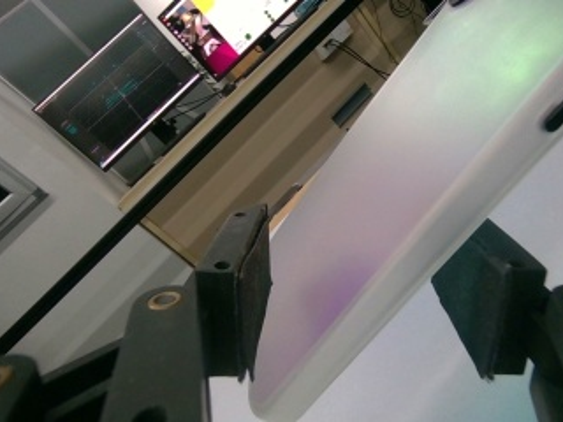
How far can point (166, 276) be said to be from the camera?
1467 millimetres

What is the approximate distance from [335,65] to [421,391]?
1516mm

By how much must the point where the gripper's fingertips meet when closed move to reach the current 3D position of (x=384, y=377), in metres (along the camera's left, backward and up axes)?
(-0.035, -0.084, -0.080)

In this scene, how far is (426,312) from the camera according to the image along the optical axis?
8.10 inches

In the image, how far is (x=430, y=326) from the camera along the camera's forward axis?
197mm

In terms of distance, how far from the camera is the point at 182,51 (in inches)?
68.65

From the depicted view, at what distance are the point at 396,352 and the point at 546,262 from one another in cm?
8.8

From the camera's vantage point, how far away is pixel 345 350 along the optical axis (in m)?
0.091

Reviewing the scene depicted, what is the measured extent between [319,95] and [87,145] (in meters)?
1.027

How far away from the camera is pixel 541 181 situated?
0.683 feet

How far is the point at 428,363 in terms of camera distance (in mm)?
182

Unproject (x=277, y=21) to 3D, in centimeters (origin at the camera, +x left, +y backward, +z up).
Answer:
(1.7, -176.4, 87.4)

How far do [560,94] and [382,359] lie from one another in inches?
6.94

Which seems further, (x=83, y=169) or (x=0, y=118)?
(x=83, y=169)

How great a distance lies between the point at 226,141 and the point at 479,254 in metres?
1.436

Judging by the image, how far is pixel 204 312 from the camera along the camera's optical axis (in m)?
0.077

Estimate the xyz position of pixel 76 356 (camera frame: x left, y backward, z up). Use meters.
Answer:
(0.727, -1.421, -0.518)

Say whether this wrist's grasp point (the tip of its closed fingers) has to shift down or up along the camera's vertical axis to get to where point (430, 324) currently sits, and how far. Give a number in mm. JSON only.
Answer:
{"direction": "down", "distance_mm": 53}

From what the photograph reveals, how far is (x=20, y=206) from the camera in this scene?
128.6cm

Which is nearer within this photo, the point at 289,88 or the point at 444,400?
the point at 444,400

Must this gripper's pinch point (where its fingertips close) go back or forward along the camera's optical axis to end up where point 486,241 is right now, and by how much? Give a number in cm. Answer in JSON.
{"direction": "back", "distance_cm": 3.6}

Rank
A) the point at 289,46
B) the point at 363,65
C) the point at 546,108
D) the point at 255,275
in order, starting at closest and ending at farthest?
the point at 546,108, the point at 255,275, the point at 289,46, the point at 363,65

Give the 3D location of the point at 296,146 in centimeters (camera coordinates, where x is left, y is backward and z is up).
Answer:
(-6.4, -154.7, 26.0)

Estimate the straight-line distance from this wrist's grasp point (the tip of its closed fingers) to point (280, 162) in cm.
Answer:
144.2

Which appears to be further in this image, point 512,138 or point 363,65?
point 363,65

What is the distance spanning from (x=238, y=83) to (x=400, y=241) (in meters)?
1.568

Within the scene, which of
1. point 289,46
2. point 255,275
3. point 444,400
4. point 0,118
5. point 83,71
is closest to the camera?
point 255,275
